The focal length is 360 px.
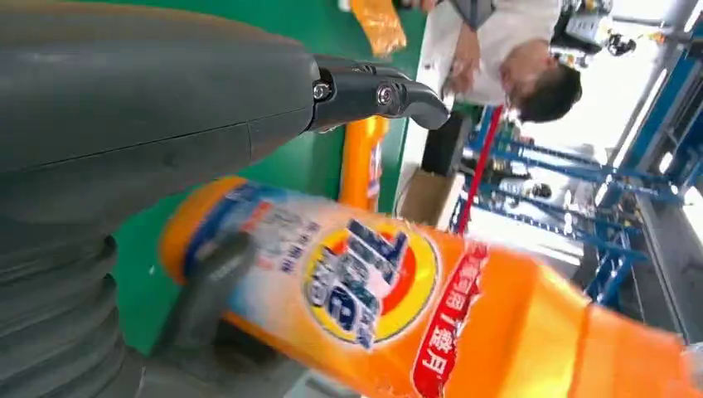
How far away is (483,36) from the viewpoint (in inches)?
44.68

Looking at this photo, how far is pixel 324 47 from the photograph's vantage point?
20.10 inches

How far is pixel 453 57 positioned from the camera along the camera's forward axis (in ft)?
3.699

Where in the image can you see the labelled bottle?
(399,290)

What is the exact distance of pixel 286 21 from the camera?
421mm

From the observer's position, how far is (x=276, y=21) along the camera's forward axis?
1.335ft
